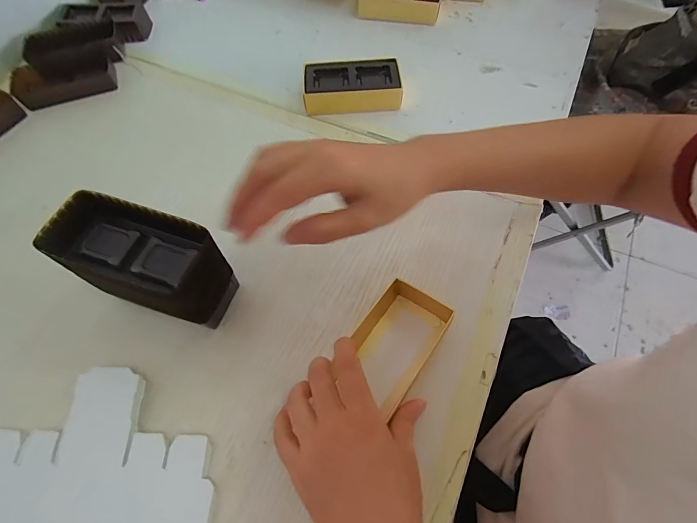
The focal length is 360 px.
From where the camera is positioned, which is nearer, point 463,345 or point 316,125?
point 463,345

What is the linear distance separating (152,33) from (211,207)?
318 millimetres

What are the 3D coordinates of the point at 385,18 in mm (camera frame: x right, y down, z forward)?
(54, -350, 512)

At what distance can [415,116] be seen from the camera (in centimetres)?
43.2

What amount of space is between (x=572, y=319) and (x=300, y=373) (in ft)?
3.38

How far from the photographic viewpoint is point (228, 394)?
293mm

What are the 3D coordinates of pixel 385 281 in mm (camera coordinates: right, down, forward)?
(35, 18, 332)

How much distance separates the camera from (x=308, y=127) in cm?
42.4

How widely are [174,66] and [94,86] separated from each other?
0.10 meters

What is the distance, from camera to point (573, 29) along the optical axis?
49.4 cm

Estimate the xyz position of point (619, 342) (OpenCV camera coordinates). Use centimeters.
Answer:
(77.5, 23.2, 101.6)

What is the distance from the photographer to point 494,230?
356 mm

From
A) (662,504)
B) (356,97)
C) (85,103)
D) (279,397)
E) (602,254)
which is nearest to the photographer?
(662,504)

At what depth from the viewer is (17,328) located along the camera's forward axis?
0.33 meters

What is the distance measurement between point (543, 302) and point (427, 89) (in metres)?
0.87

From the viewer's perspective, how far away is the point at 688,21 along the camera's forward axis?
2.063 feet

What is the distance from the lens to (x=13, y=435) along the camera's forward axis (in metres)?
0.28

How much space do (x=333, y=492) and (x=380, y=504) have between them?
27 mm

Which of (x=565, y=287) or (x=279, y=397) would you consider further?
(x=565, y=287)

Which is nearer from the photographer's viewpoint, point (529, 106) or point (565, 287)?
point (529, 106)

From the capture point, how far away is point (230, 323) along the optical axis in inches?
12.62

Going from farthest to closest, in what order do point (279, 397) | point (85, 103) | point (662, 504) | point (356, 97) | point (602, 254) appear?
1. point (602, 254)
2. point (85, 103)
3. point (356, 97)
4. point (279, 397)
5. point (662, 504)

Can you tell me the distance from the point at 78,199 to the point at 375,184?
23.0 centimetres
